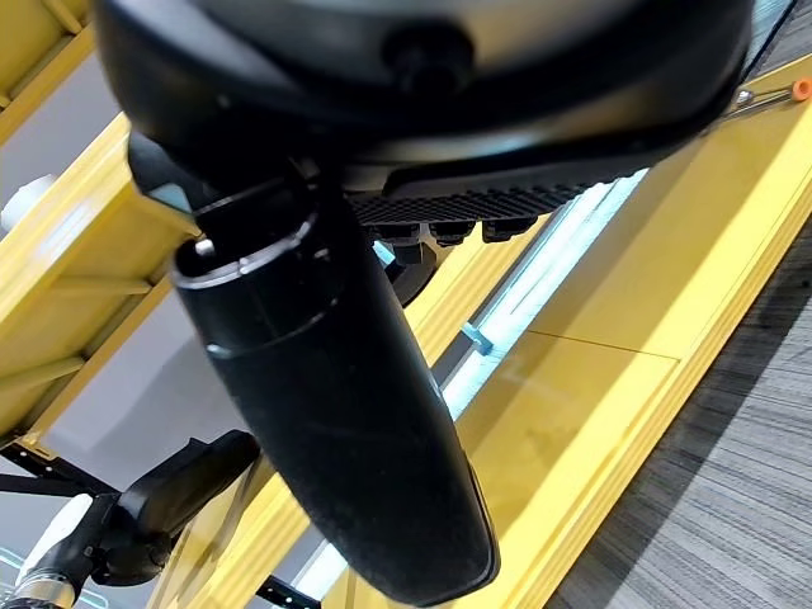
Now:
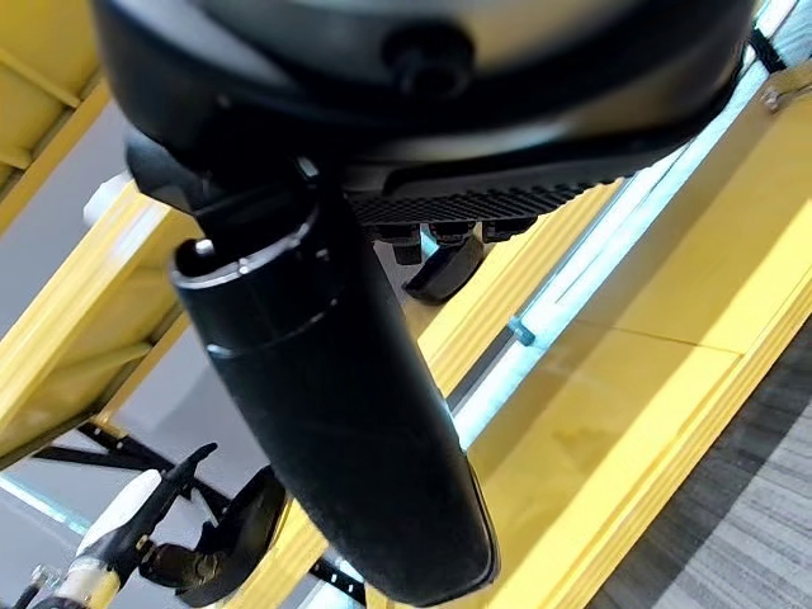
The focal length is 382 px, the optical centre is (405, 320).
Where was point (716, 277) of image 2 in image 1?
[655, 286]
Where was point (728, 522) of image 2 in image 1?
[672, 520]
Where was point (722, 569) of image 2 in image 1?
[668, 566]
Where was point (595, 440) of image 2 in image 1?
[549, 444]
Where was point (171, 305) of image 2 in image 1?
[108, 316]
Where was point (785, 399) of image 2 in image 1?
[721, 401]
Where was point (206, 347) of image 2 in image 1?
on the gripper
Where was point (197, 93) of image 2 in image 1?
on the gripper
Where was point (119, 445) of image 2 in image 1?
[49, 469]
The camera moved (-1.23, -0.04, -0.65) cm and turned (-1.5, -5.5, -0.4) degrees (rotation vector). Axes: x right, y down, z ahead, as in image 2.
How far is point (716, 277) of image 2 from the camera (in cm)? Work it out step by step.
Match in image 1: (655, 286)
Lens distortion: small
Without the rotation = (655, 286) rotated by (1.5, 5.5, 0.4) degrees = (712, 275)
Disparity in x = 712 - 716 = -4 px, too small to triangulate
Depth by eye ~ 69.6 cm
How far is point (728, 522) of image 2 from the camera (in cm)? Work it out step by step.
Match in image 1: (672, 520)
Lens distortion: small
Without the rotation = (672, 520) rotated by (1.5, 5.5, 0.4) degrees = (725, 524)
Disparity in x = 725 - 728 = -3 px, too small to triangulate
Depth by eye ~ 61.7 cm
